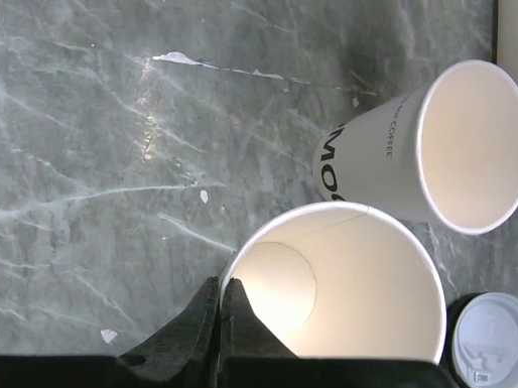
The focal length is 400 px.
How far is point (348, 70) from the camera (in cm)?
29.9
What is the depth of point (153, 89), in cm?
24.4
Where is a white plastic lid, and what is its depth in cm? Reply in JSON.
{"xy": [499, 352], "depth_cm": 35.4}
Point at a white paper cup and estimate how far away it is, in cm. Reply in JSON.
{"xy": [443, 153], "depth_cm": 25.4}
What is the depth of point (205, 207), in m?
0.263
